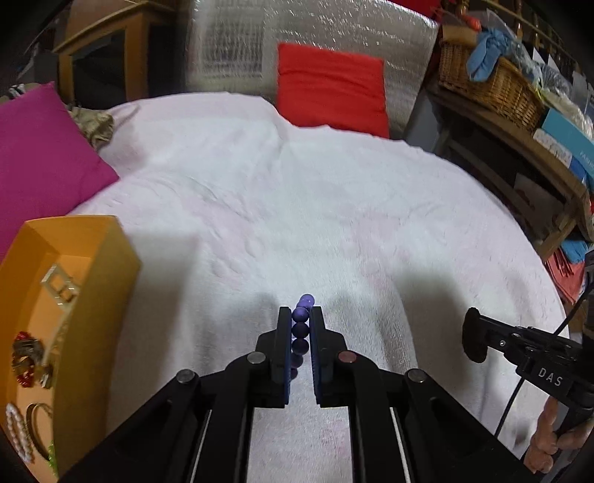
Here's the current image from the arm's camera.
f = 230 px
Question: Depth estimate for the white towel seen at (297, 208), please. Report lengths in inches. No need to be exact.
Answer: About 11 inches

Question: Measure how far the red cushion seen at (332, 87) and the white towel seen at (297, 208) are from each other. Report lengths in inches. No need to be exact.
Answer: About 24 inches

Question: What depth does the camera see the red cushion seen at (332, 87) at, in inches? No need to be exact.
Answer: About 23 inches

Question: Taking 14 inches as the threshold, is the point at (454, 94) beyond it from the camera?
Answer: Yes

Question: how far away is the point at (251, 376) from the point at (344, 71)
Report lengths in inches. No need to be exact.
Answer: About 35 inches

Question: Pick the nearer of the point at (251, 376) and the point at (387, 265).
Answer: The point at (251, 376)

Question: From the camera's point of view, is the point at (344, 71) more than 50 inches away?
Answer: No

